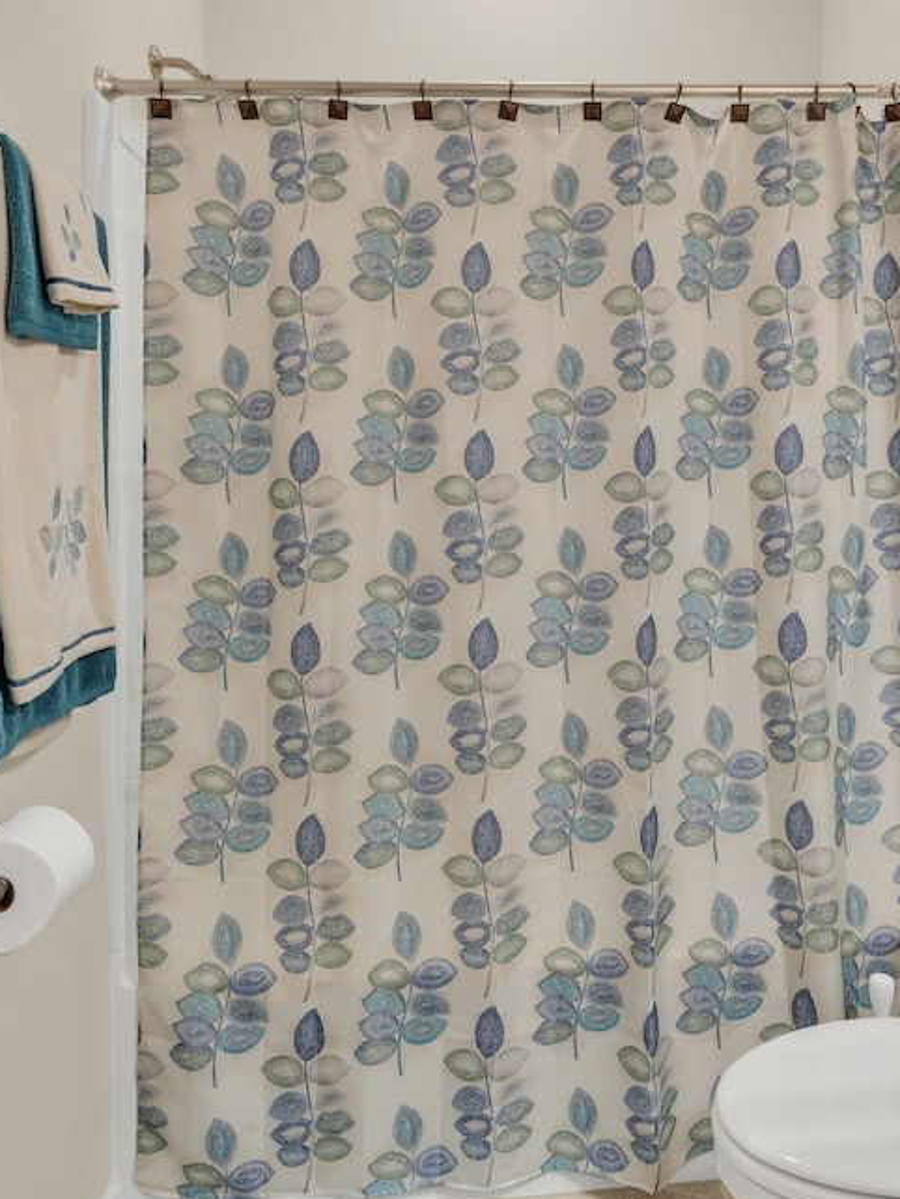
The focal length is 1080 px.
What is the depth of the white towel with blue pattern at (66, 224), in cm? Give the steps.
Edge pixels: (37, 158), (80, 314)
Real size ≈ 20.6 cm
Size in pixels = √((80 − 37)² + (314 − 158)²) = 162 px
Depth = focal length × real size / size in pixels = 1080 × 20.6 / 162 = 137.3 cm
